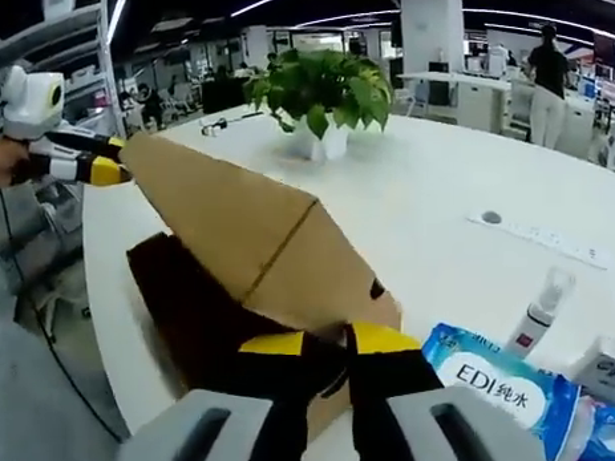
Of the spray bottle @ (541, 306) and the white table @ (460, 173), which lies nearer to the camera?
The spray bottle

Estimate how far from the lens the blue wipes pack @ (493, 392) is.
0.17 meters

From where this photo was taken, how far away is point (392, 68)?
4.81 meters

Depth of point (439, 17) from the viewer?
3.62 meters

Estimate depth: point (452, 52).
3.90 meters

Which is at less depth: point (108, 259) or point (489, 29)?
Point (108, 259)

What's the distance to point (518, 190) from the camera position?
0.48 meters

